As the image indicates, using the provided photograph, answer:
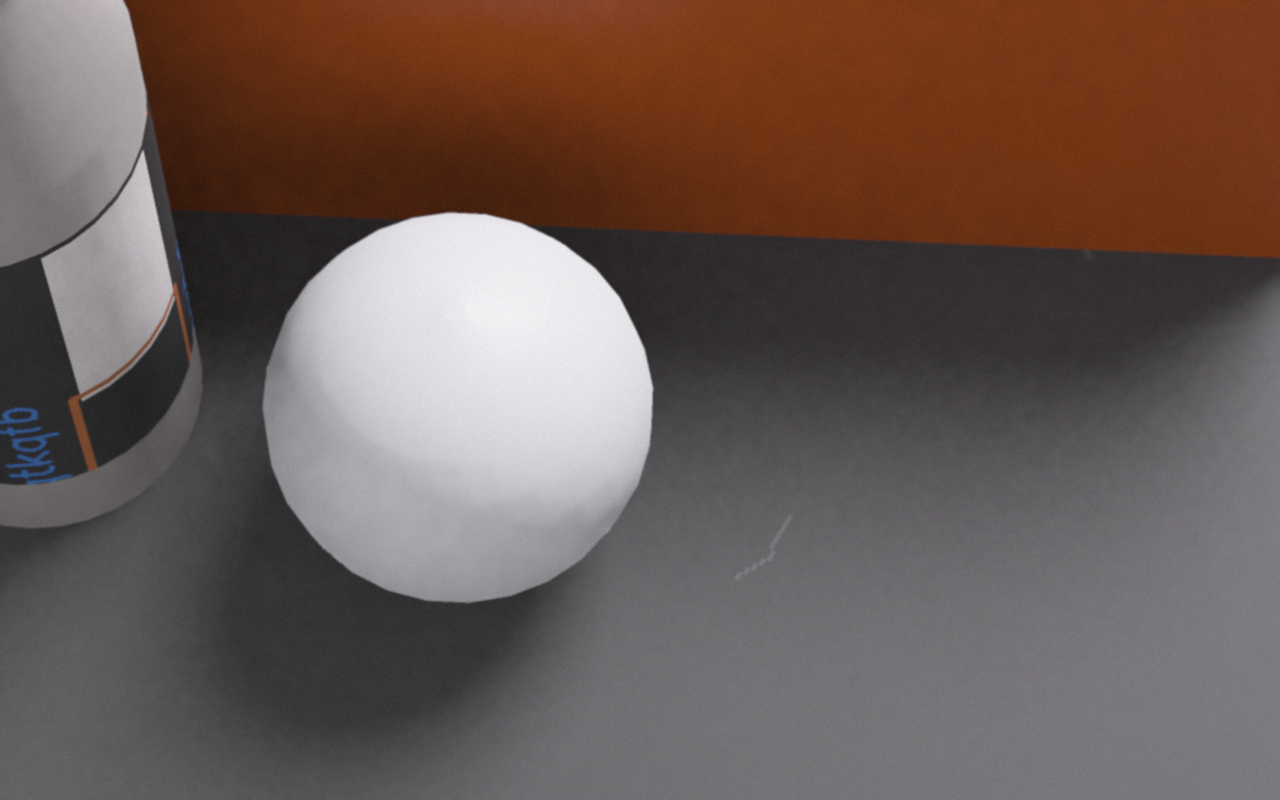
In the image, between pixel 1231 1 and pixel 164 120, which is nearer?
pixel 1231 1

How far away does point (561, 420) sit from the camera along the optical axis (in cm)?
39.9

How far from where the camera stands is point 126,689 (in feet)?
1.41

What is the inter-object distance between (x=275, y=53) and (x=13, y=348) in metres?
0.07

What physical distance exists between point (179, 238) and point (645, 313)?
7.7 centimetres

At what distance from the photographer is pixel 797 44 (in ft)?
1.39

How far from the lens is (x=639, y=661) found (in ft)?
1.43

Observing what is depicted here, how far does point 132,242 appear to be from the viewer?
0.39 meters

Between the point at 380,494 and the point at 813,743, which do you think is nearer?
the point at 380,494

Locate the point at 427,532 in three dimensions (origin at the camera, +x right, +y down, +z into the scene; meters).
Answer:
(-0.029, 0.018, 0.400)

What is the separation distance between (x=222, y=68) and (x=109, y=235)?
5.6cm

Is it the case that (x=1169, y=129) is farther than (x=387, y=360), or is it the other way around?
(x=1169, y=129)

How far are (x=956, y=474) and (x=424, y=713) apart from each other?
0.09 meters

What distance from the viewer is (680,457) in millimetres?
452

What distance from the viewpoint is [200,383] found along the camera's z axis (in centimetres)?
45.2

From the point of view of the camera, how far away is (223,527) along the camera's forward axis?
0.44 m

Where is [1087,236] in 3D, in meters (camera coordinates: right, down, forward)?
(0.073, -0.027, 0.469)
